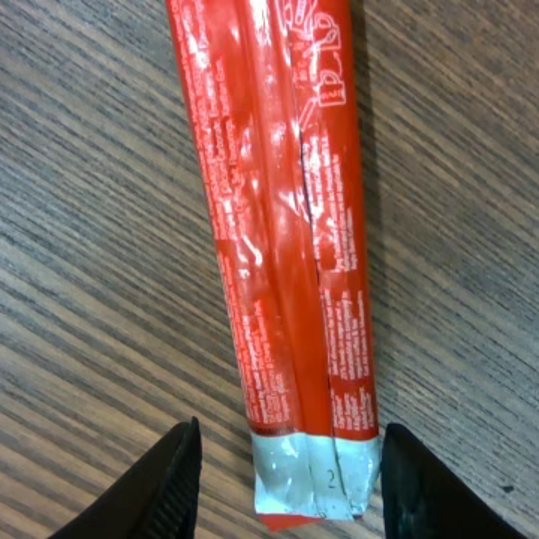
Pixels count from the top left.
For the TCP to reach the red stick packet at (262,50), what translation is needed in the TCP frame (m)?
The hand-frame displacement from the fingertips to the red stick packet at (262,50) is 0.004 m to the left, 0.071 m up and 0.009 m forward.
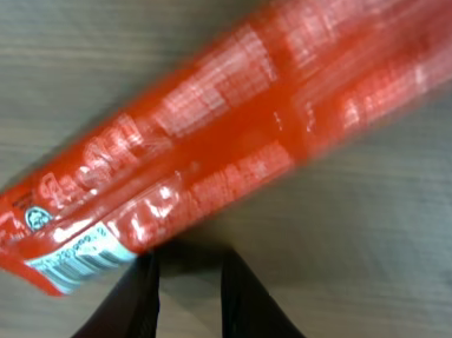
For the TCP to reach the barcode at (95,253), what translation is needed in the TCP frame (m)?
The hand-frame displacement from the fingertips to the barcode at (95,253) is 0.021 m to the left, 0.011 m up and 0.007 m back.
